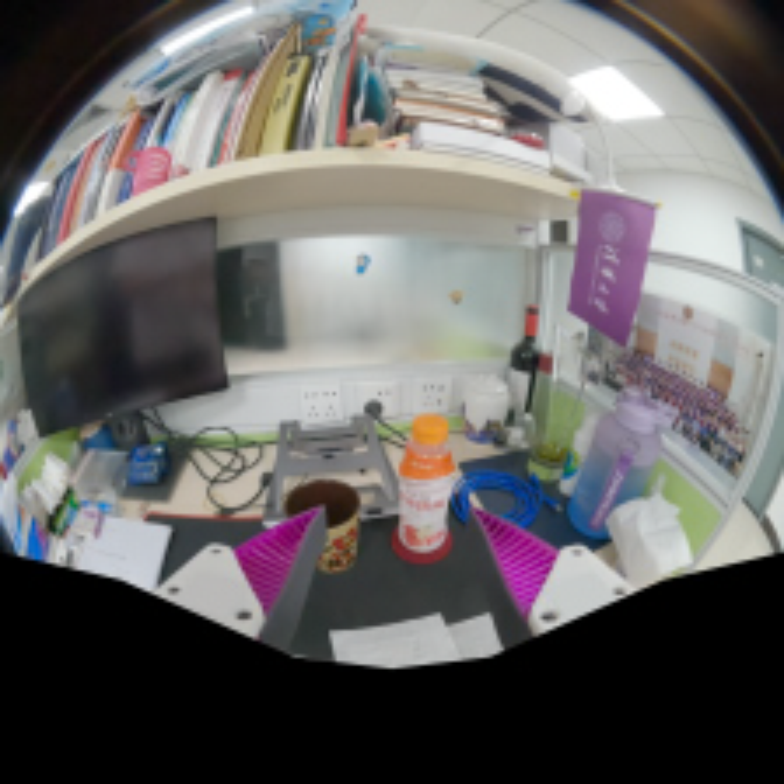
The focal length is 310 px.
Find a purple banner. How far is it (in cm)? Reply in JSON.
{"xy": [617, 229], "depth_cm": 26.5}
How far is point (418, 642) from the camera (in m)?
0.246
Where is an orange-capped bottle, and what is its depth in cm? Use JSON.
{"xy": [425, 470], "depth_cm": 31.5}
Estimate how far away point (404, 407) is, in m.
0.645
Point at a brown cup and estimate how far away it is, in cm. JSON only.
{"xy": [341, 505], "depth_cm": 37.4}
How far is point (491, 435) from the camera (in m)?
0.598
